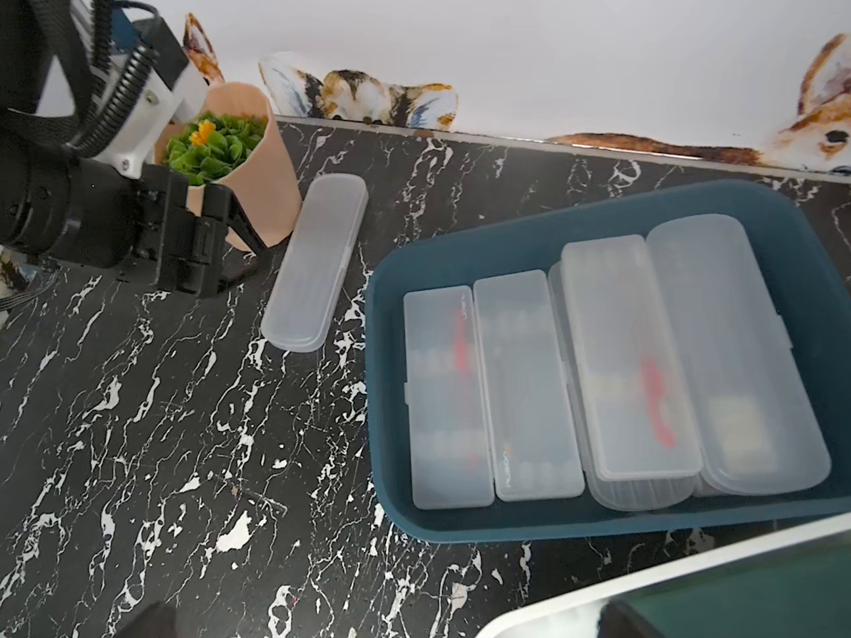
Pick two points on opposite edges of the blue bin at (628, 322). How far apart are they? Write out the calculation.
True size ≈ 25.3 cm
Endpoints: (616, 199), (650, 530)
Size in pixels = √((650 − 616)² + (530 − 199)²) = 333 px
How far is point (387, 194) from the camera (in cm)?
53.0
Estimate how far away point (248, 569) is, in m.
0.407
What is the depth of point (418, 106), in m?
0.562
